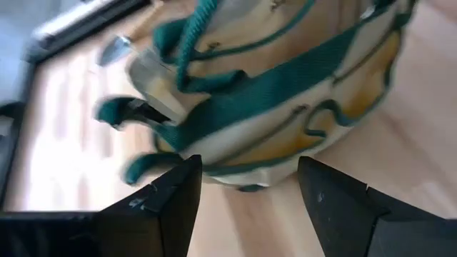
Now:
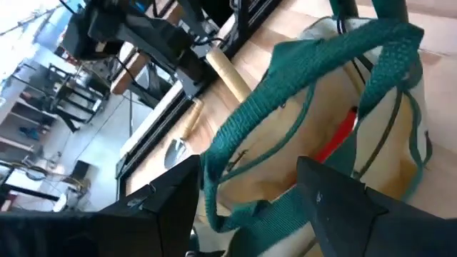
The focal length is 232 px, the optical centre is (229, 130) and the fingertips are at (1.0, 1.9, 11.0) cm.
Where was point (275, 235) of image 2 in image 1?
[245, 112]
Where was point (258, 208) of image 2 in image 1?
[235, 78]
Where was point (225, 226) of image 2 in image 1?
[191, 87]
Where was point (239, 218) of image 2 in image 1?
[213, 82]
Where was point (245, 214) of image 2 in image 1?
[221, 77]
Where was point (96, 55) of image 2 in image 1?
out of view
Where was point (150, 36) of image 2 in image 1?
out of view
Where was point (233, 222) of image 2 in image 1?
[204, 84]
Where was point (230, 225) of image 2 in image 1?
[200, 86]
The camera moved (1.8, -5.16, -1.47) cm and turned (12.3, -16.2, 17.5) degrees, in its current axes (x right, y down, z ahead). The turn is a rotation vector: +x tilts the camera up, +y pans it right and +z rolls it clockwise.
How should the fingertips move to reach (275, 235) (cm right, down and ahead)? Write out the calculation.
In image 1: (245, 112)
Lens distortion: small
Corrected for the turn = (245, 112) rotated by (-12.3, 16.2, -17.5) degrees = (315, 147)
Disparity in y = 147 - 235 = -88 px
Pixels from centre = 147 - 130 = 17 px
Depth = (focal length · move down - pixels from centre · move ahead) / disparity = (232 · (-5.16) - 17 · (-1.47)) / (-88) = (-1197.12 - (-24.99)) / (-88) = -1172.13 / (-88) = 13.3 cm
Right of the camera = (x - centre x) · depth / focal length = (275 - 229) · 13.3 / 232 = 2.6 cm
Down from the camera = (y - centre y) · depth / focal length = (235 - 130) · 13.3 / 232 = 6.0 cm
Offset = (right, down, depth) - fingertips = (2.6, 6.0, 13.3) - (1.0, 1.9, 11.0) = (1.6, 4.1, 2.3) cm
Between the fingers? no
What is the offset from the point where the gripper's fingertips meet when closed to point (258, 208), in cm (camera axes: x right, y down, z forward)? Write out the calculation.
In image 1: (235, 78)
Lens distortion: small
Corrected for the turn = (235, 78) rotated by (-12.3, 16.2, -17.5) degrees = (292, 118)
Disparity in y = 118 - 208 = -90 px
Pixels from centre = 118 - 130 = -12 px
Depth = (focal length · move down - pixels from centre · move ahead) / disparity = (232 · (-5.16) - (-12) · (-1.47)) / (-90) = (-1197.12 - 17.64) / (-90) = -1214.76 / (-90) = 13.5 cm
Right of the camera = (x - centre x) · depth / focal length = (258 - 229) · 13.5 / 232 = 1.7 cm
Down from the camera = (y - centre y) · depth / focal length = (208 - 130) · 13.5 / 232 = 4.5 cm
Offset = (right, down, depth) - fingertips = (1.7, 4.5, 13.5) - (1.0, 1.9, 11.0) = (0.7, 2.6, 2.5) cm
Between the fingers? no
